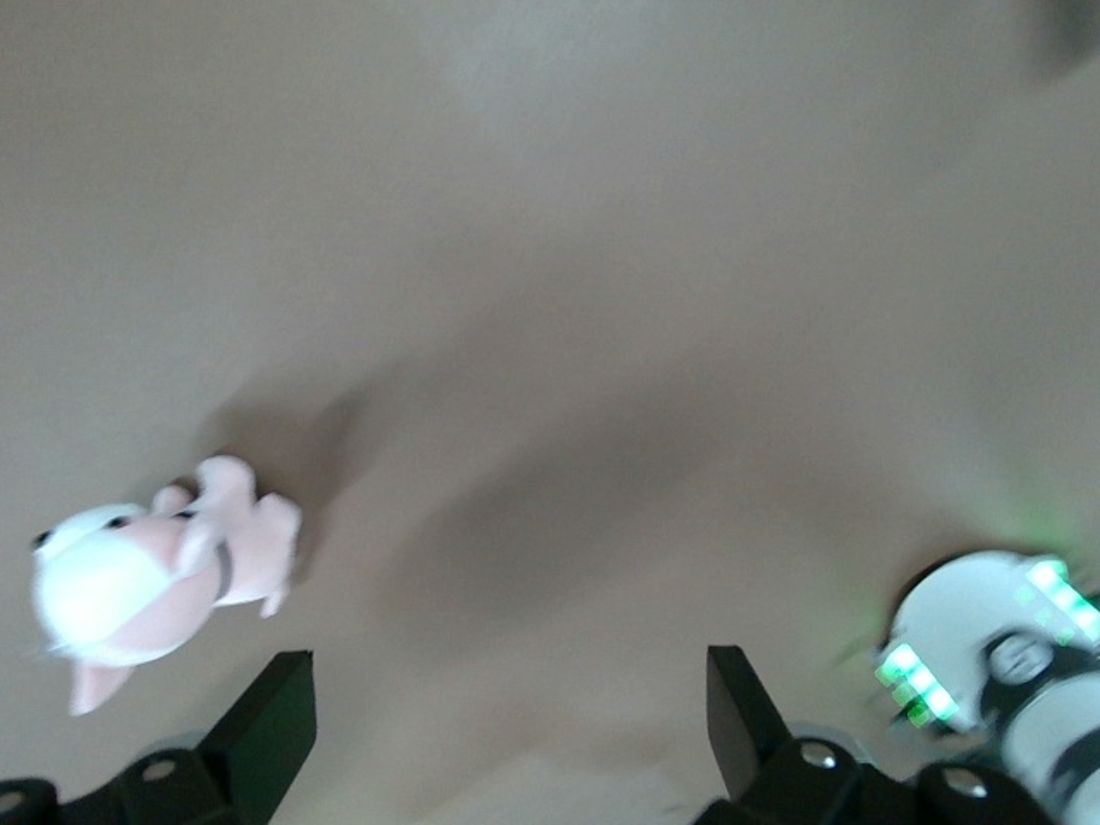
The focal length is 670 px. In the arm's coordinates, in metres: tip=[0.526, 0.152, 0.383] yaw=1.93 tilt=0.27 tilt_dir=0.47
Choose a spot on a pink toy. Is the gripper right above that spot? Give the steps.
Pink toy: pixel (131, 580)
Going straight down, the gripper lands at: (519, 305)
Error right in the picture ≈ -0.251 m
Error up in the picture ≈ -0.137 m
Picture right, in the arm's axes = (cos(yaw), sin(yaw)) = (cos(1.93), sin(1.93)) = (-0.352, 0.936)
Picture up, in the arm's axes = (-sin(yaw), cos(yaw)) = (-0.936, -0.352)
Move = error right × picture right + error up × picture up = -0.251 × (-0.352, 0.936) + (-0.137) × (-0.936, -0.352) = (0.217, -0.187) m
New position = tip + move = (0.526, 0.152) + (0.217, -0.187) = (0.743, -0.035) m
Length of the move = √(0.217² + (-0.187)²) = 0.286 m
Lined up (within 0.02 m)? 0.286 ≥ 0.02, so no
